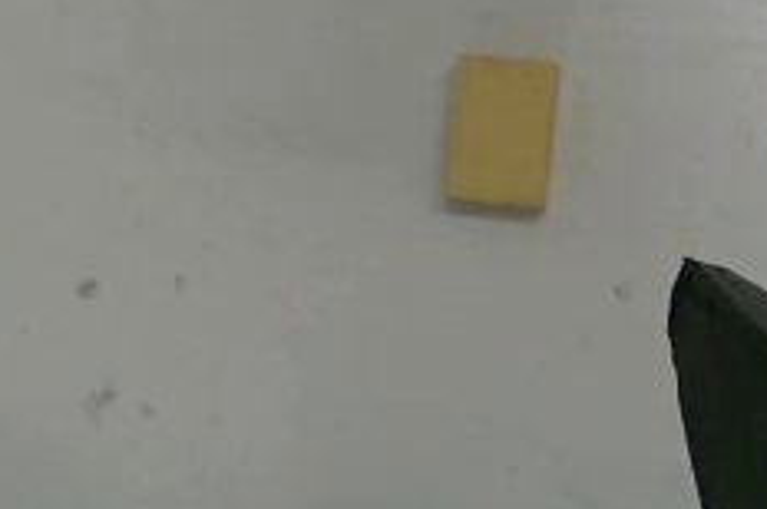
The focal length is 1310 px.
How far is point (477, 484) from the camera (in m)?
0.290
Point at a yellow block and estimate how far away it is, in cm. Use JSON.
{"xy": [500, 153], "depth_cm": 28.8}
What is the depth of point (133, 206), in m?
0.321
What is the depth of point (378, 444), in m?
0.297
